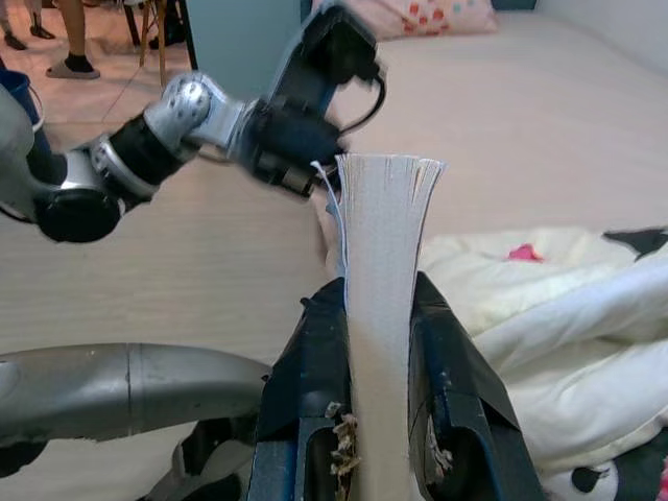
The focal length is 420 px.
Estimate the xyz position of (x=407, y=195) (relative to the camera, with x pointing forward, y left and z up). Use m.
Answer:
(0.096, -0.017, 0.011)

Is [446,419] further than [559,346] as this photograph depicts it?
No

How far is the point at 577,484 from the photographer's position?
298 millimetres

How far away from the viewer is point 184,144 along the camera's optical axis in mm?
330

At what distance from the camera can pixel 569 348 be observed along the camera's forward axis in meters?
0.340

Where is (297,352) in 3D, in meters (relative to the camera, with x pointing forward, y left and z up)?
(0.072, 0.006, -0.018)

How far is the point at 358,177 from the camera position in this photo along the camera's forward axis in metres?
0.099

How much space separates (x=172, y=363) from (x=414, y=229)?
0.376 meters

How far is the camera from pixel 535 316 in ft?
1.131

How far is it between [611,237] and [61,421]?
0.723 meters

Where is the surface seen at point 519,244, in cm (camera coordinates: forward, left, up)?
(62.6, -27.4, 0.0)

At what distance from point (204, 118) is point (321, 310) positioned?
0.271 metres

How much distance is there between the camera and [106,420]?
1.197 feet

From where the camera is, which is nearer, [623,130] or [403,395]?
[403,395]

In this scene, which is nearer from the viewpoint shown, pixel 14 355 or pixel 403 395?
pixel 403 395

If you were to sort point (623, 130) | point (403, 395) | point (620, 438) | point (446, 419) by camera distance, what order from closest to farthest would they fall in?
1. point (446, 419)
2. point (403, 395)
3. point (620, 438)
4. point (623, 130)

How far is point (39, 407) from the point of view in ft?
1.110

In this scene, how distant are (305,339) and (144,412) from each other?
375 millimetres

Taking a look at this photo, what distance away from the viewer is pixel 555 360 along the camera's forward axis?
0.338 metres

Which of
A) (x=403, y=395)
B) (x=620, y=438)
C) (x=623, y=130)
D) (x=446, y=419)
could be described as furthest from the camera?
(x=623, y=130)

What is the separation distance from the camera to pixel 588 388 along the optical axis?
1.008 feet

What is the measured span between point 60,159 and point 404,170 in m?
0.328

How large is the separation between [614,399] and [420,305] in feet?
0.979
